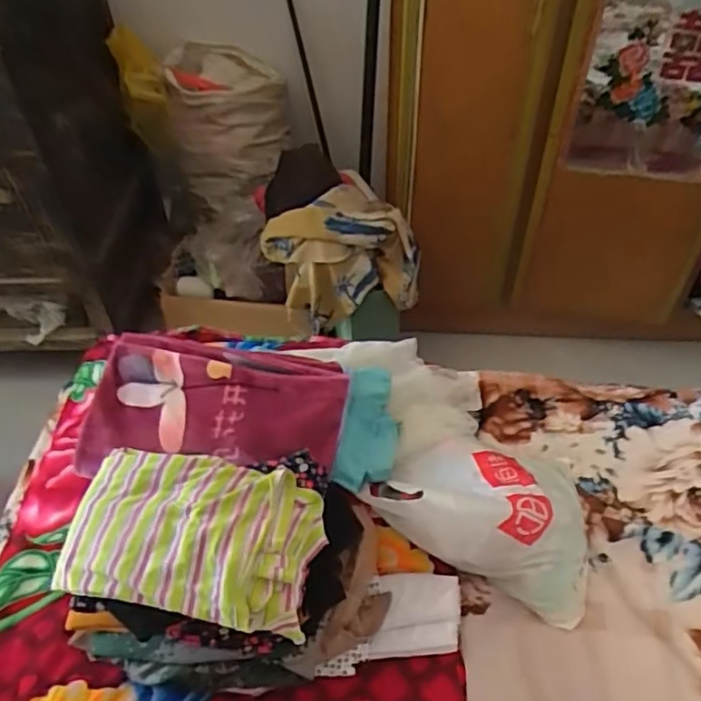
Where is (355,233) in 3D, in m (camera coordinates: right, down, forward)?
(0.016, -0.270, 1.554)

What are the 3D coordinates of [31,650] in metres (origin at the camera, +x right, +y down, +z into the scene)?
(-0.391, 0.371, 0.795)

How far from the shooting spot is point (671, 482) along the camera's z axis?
98.4 centimetres

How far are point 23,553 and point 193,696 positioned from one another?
0.332m

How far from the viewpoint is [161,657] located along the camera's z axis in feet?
2.350

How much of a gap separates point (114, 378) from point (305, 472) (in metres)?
0.337

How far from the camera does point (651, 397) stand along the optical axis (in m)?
1.107

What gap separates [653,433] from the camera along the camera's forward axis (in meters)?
1.045

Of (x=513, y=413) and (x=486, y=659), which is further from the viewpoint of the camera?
(x=513, y=413)

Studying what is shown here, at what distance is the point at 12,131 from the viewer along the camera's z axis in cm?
144.9

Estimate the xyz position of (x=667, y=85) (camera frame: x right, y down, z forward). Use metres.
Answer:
(0.664, -0.547, 1.347)

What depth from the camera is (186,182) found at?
77.32 inches

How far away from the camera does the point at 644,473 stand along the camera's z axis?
0.999 meters

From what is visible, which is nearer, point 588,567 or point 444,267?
point 588,567

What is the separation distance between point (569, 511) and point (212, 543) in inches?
19.76

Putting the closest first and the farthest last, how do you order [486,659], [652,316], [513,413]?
[486,659]
[513,413]
[652,316]

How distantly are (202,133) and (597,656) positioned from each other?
5.437 ft

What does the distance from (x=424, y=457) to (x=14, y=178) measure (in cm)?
113.2

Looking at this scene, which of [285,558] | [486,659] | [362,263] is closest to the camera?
[285,558]

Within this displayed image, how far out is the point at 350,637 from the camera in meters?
0.761

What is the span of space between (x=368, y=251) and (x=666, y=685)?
3.567ft

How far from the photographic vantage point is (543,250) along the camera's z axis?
174.9cm

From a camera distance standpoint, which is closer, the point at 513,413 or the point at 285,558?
the point at 285,558
